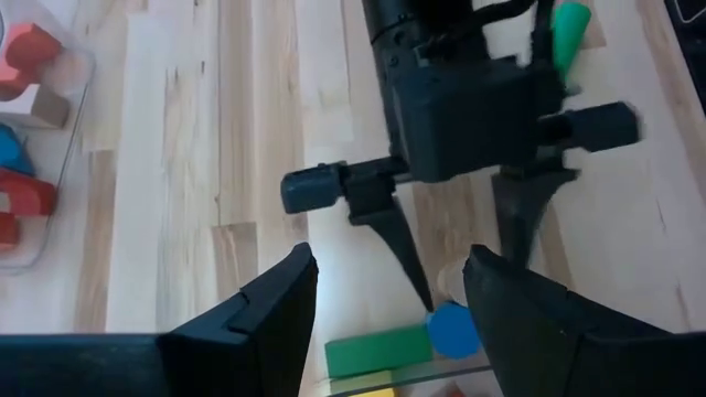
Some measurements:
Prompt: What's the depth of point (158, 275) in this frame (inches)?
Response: About 11.6 inches

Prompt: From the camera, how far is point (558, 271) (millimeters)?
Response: About 261 millimeters

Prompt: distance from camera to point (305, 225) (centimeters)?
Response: About 29.1 centimeters

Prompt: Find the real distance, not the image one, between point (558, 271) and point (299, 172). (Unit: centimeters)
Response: About 20.3 centimeters

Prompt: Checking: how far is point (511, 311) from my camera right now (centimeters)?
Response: About 7.9 centimeters

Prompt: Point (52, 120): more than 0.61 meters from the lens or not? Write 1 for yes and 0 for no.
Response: 0

